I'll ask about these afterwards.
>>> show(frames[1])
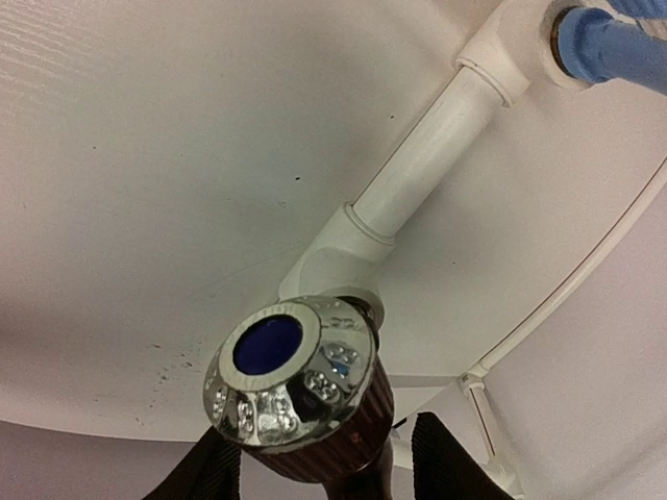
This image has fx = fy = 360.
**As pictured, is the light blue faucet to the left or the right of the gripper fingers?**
right

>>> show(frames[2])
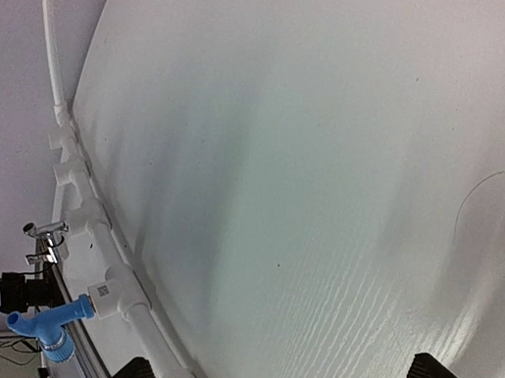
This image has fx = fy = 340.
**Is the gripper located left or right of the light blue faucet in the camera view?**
right

